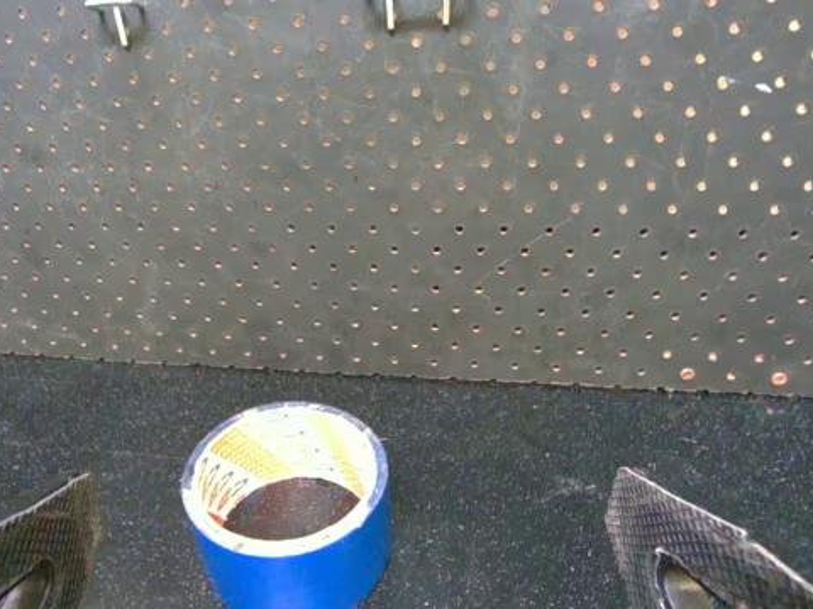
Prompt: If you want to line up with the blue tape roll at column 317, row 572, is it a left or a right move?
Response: Horizontally, the blue tape roll at column 317, row 572 is offset from the gripper to the left.

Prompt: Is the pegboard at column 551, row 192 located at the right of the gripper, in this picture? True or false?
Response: true

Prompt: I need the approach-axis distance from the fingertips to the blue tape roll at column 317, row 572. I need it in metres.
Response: The along-axis distance from the fingertips to the blue tape roll at column 317, row 572 works out to 0.068 m.

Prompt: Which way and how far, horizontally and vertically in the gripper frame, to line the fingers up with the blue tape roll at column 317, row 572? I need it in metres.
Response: To center the blue tape roll at column 317, row 572 on the tool axis, the gripper moves 0.016 m left and 0.120 m down.

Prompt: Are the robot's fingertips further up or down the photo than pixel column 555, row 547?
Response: The robot's fingertips are further up in the photo.

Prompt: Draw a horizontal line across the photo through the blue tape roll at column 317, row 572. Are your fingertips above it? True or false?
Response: True.

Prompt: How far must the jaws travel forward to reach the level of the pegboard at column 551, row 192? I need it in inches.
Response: Only counting the approach direction, the pegboard at column 551, row 192 is forward of the fingertip plane by 9.2 in.

